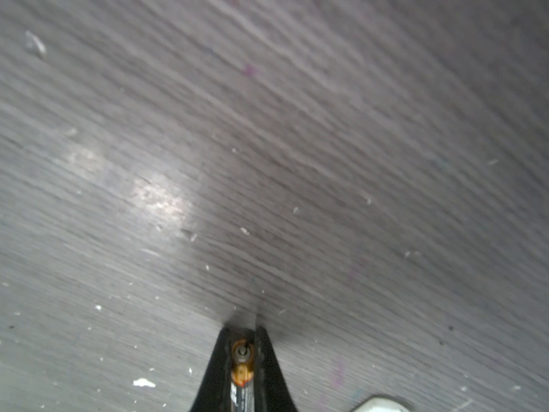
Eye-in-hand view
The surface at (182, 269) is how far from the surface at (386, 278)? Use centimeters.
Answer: 7.2 cm
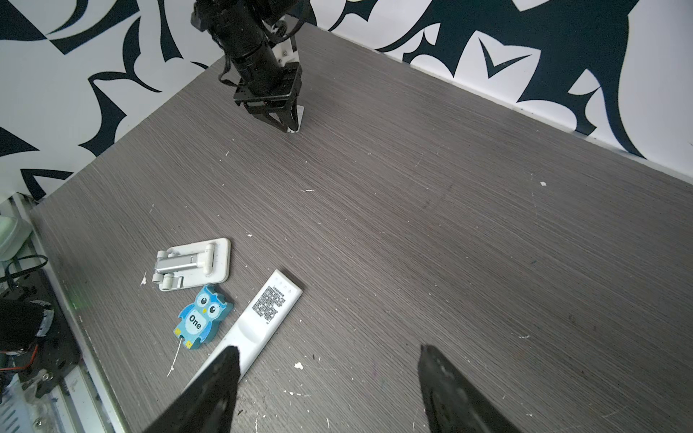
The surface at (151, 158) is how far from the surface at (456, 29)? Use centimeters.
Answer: 62.6 cm
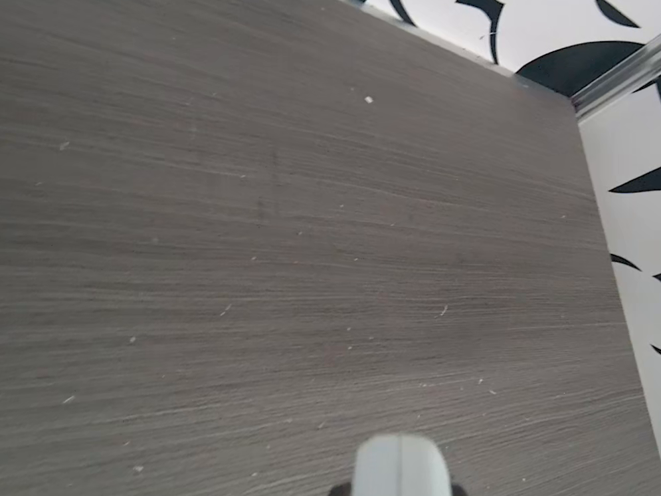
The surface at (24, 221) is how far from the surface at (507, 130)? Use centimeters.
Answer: 50.6 cm
